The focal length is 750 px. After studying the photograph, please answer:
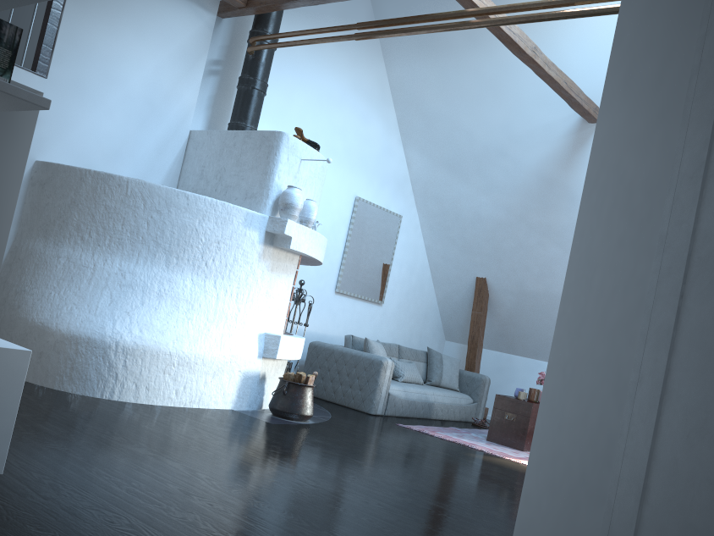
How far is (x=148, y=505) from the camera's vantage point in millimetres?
2895

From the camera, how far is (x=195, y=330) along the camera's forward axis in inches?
222

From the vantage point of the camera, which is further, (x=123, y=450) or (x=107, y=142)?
(x=107, y=142)

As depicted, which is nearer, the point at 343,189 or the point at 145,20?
the point at 145,20

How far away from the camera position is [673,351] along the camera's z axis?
192 cm

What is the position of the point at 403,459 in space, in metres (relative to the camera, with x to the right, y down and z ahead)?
(0.34, 1.38, 5.38)

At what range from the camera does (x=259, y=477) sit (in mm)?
3806

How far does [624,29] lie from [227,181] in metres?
4.27

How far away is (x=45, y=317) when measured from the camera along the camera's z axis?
5.23 meters

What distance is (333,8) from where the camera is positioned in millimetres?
8482

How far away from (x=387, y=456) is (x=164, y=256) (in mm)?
2232

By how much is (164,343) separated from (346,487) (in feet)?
6.62

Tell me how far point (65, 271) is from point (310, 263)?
99.6 inches

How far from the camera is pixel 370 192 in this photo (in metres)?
9.35

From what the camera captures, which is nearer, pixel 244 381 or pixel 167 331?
pixel 167 331

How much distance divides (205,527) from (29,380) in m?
2.93

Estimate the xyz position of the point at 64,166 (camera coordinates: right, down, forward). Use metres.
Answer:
(-2.23, -0.77, 5.72)

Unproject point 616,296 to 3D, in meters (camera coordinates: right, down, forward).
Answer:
(0.81, 0.09, 2.34)

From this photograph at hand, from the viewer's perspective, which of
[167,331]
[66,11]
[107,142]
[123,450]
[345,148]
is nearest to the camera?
[123,450]

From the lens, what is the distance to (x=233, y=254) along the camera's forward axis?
5950 millimetres

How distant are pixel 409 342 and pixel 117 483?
748cm

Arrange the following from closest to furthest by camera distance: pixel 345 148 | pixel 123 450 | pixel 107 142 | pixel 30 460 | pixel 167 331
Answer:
pixel 30 460 < pixel 123 450 < pixel 167 331 < pixel 107 142 < pixel 345 148

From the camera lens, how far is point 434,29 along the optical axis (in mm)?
5674
